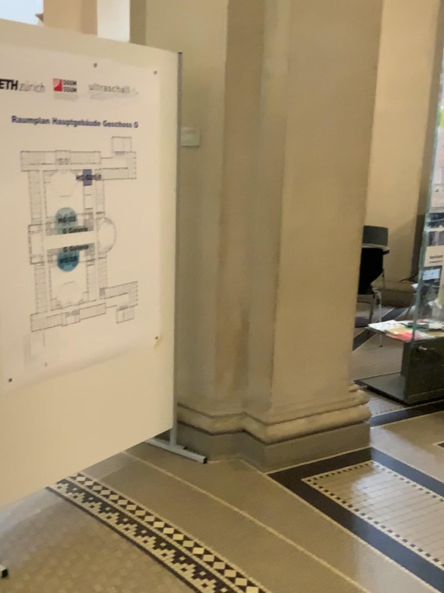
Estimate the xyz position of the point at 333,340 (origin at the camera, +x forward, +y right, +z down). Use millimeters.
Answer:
(3592, 578, 230)

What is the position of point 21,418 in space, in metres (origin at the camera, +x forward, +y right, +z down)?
(2.71, -0.80, 0.49)

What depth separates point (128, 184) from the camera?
3017 mm

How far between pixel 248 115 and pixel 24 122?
114 cm

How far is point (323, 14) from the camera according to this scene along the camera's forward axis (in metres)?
3.18

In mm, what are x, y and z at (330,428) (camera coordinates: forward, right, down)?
(3589, 565, 689)

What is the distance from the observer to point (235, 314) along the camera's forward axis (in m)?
3.45

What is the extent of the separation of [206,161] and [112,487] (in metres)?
1.59

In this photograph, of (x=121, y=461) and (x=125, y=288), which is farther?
(x=121, y=461)

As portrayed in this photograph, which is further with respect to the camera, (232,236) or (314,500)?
(232,236)

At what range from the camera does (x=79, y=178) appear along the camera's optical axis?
2.77 m

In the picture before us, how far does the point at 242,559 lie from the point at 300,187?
170 centimetres

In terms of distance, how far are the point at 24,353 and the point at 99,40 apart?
1269mm

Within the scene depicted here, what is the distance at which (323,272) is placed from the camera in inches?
136

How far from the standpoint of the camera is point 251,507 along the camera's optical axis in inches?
120

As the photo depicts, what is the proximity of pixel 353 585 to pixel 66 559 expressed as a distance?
1077 millimetres

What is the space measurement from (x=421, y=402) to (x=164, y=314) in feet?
6.30

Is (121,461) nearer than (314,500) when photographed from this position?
No

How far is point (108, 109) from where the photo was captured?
9.36 ft

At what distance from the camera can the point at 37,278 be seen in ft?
8.76

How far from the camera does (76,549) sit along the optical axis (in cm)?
264
